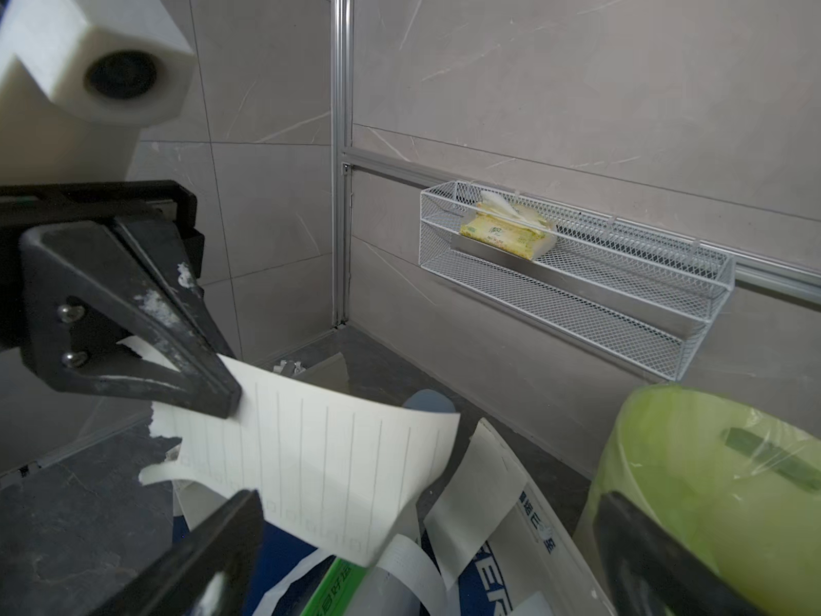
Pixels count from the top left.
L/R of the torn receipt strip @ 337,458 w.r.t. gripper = Left.
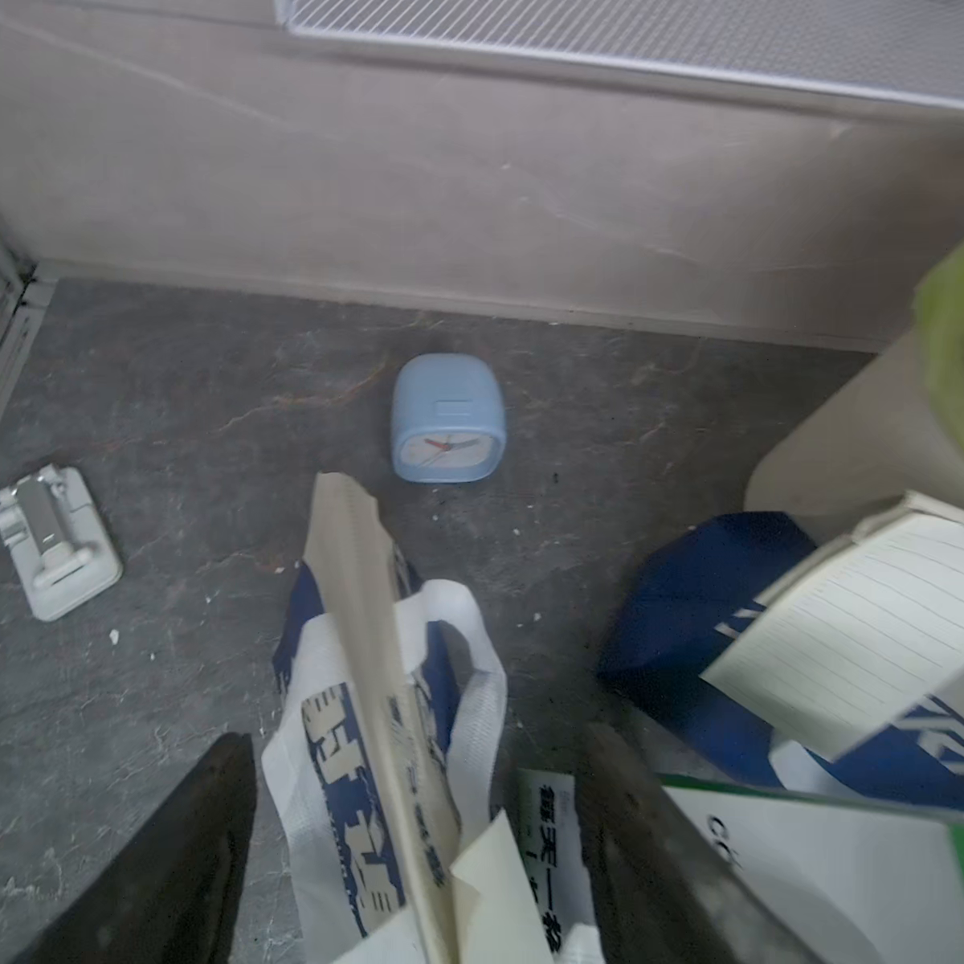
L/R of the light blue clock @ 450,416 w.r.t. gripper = Right.
